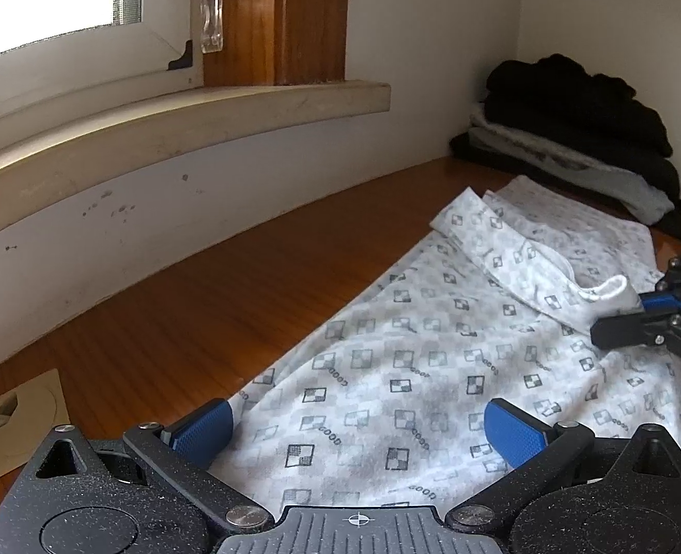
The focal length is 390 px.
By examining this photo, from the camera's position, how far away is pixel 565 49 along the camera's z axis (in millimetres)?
598

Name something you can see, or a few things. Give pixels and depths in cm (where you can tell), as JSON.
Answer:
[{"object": "window sill", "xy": [196, 115]}, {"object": "wooden table", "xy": [186, 327], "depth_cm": 20.8}]

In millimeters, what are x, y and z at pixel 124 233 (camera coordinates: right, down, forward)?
(-141, -31, 225)

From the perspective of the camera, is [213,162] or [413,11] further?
[413,11]

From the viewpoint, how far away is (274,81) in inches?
10.70

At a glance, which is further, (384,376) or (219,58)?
(219,58)

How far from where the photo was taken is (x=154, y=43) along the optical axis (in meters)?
0.266

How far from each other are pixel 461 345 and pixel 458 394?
0.112 feet

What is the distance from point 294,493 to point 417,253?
0.195m

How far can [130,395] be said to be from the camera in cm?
16.3

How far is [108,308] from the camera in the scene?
21.9 cm

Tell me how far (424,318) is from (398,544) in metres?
0.163

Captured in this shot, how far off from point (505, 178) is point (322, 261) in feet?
1.125

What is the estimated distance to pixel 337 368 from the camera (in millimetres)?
169

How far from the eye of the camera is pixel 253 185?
302mm

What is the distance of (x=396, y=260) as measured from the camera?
27.8 centimetres

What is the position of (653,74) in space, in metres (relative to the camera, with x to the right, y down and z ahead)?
(0.597, -0.419, 0.491)

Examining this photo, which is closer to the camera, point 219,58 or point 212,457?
point 212,457
